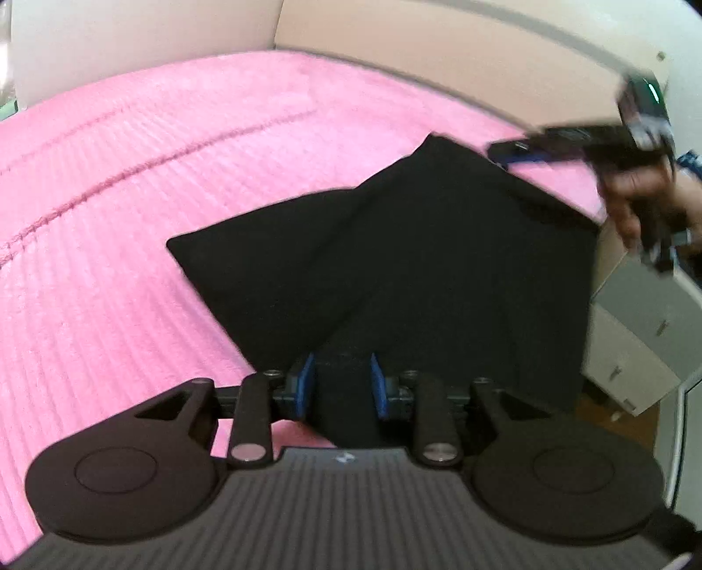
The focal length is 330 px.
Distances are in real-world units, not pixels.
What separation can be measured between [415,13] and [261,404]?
1330 mm

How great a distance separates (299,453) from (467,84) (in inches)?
47.21

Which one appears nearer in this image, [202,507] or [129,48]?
[202,507]

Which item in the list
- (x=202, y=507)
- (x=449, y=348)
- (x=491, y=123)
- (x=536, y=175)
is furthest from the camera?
(x=491, y=123)

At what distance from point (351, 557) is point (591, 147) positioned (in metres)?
0.31

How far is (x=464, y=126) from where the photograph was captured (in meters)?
0.71

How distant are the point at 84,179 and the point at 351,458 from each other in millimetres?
450

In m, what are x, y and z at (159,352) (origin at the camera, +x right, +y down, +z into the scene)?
(-0.114, 0.038, 0.177)

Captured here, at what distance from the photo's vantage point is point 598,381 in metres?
0.79

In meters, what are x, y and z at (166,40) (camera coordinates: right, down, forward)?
(-0.709, -0.973, 0.881)

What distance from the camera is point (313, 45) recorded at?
1.25 metres

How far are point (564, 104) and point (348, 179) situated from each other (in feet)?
2.80

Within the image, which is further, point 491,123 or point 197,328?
point 491,123

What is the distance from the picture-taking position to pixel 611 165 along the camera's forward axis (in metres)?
0.21

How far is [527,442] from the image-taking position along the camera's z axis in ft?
0.20

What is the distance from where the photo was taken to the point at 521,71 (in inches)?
30.33

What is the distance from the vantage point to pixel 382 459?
0.204 feet

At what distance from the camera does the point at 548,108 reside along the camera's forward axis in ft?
2.56

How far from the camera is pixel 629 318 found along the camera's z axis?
0.65 meters

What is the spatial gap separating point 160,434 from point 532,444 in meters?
0.08

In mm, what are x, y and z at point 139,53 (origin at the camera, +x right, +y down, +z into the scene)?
(-793, -901, 838)

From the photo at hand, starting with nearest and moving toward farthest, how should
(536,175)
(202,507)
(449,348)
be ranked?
(202,507) → (449,348) → (536,175)

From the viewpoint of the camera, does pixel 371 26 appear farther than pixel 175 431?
Yes
